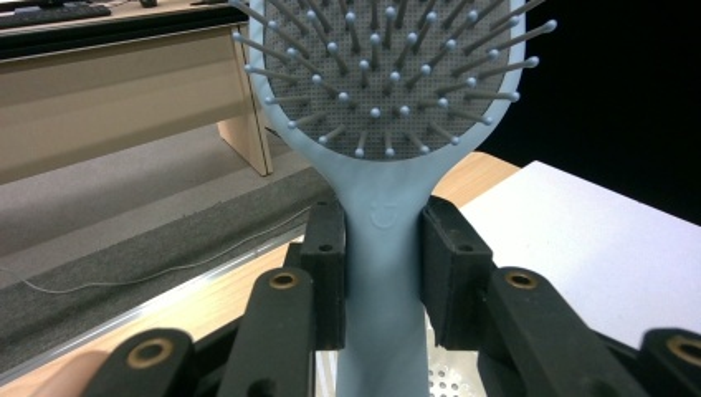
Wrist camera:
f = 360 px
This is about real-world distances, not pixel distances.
**Question:** Judging from the image, how far is point 435,315 from point 286,222?
**Answer:** 143.1 centimetres

**Question:** Judging from the image, how far is point 625,148 from point 205,325?
**Answer:** 91.5 centimetres

**Question:** Judging from the image, how far is point 138,100 from point 415,103?
**Answer:** 143.7 centimetres

